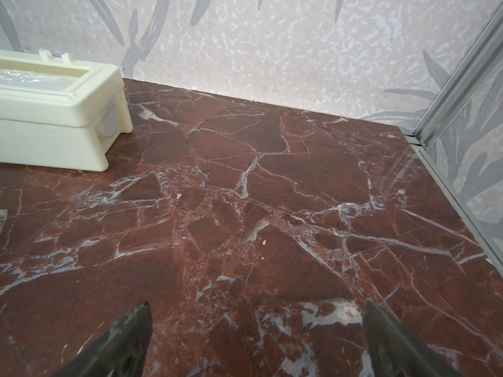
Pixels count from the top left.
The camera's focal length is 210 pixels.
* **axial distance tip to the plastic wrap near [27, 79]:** 0.160 m
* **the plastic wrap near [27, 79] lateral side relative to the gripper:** left
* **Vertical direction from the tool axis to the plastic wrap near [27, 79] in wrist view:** up
